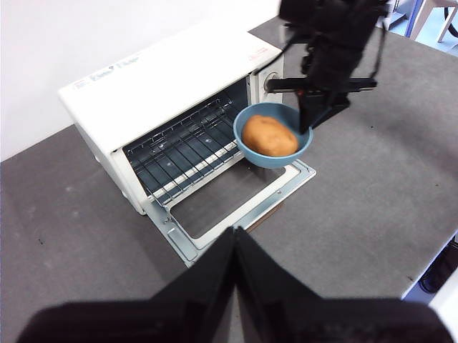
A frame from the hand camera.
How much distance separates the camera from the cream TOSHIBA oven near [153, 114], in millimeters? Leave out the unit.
504
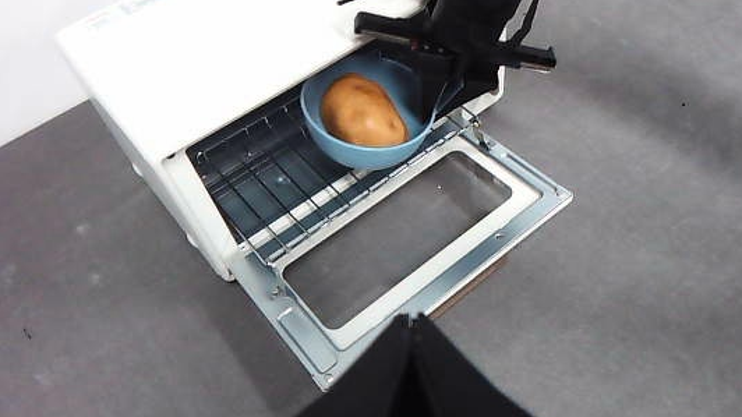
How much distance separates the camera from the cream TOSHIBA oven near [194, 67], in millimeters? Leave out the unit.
505
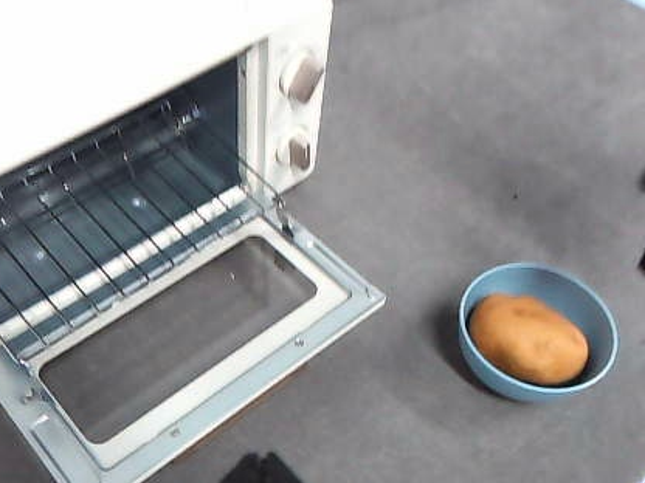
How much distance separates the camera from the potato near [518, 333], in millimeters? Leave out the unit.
547
